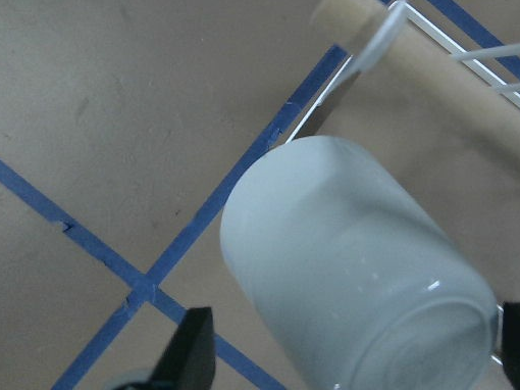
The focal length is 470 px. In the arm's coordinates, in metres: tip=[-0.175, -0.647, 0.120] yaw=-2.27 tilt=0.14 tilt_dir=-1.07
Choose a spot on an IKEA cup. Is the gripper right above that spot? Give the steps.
IKEA cup: at (349, 278)
Where the gripper would land: (355, 319)
Offset right in the image ≈ -0.005 m
Offset up in the image ≈ 0.022 m
Image right, in the arm's axes = (cos(yaw), sin(yaw)) = (cos(-2.27), sin(-2.27)) = (-0.644, -0.765)
Image up, in the arm's axes = (-sin(yaw), cos(yaw)) = (0.765, -0.644)
Move = offset right × image right + offset up × image up = -0.005 × (-0.644, -0.765) + 0.022 × (0.765, -0.644) = (0.020, -0.010) m
Target = tip + move = (-0.175, -0.647) + (0.020, -0.010) = (-0.155, -0.657) m
Distance to move = √(0.020² + (-0.010)²) = 0.022 m
Lined up (within 0.02 m)? 0.022 ≥ 0.02, so no
